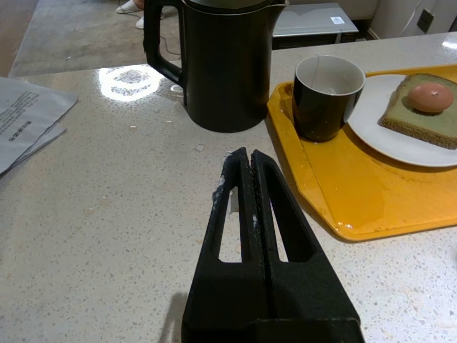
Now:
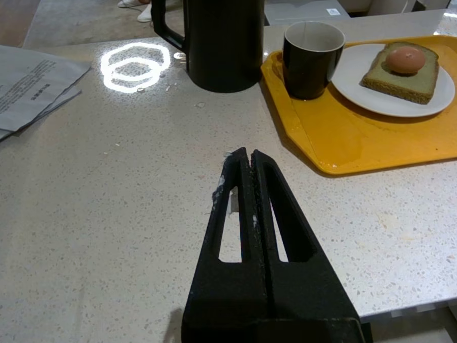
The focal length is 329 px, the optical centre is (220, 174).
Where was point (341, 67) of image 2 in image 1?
[359, 107]
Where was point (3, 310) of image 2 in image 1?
out of view
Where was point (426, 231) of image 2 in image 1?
out of view
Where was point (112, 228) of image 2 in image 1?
[95, 309]
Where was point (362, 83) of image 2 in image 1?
[380, 122]
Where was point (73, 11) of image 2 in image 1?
[70, 17]
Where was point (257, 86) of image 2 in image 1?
[262, 124]
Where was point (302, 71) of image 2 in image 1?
[315, 111]
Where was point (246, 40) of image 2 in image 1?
[252, 77]
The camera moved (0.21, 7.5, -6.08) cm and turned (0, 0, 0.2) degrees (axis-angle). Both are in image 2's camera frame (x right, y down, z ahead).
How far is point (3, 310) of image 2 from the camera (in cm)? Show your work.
In image 1: out of view, so can't triangulate
Depth by eye ≈ 33.9 cm
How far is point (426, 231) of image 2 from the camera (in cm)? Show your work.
In image 1: out of view, so can't triangulate
Depth by eye ≈ 39.3 cm
